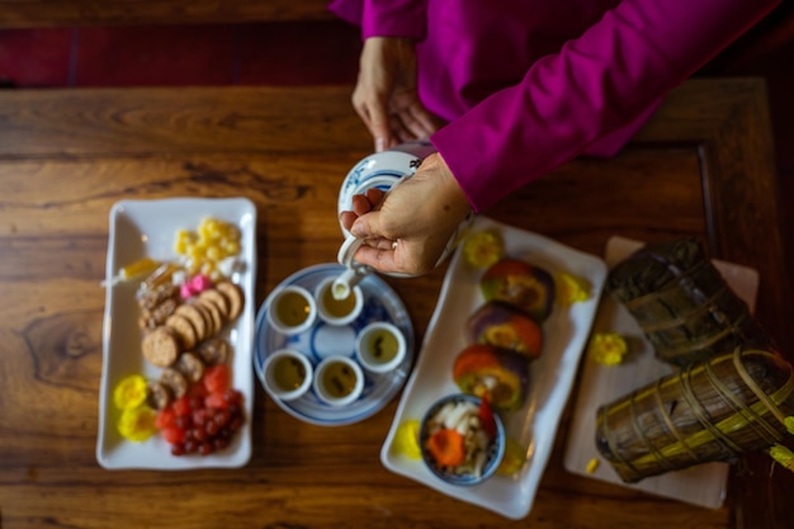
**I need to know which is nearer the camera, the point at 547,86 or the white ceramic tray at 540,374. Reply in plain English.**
The point at 547,86 is nearer the lens.

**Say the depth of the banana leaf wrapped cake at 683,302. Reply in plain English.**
Depth: 83.3 cm.

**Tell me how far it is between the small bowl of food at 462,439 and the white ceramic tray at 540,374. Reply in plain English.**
Roughly 11.9 cm.

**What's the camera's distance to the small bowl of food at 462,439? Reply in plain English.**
86.3 cm, roughly.

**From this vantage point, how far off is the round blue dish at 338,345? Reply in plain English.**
That's 92.0 cm.

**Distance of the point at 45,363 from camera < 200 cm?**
yep

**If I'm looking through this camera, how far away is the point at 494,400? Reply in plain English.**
Roughly 89.1 cm.

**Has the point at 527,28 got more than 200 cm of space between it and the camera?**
nope

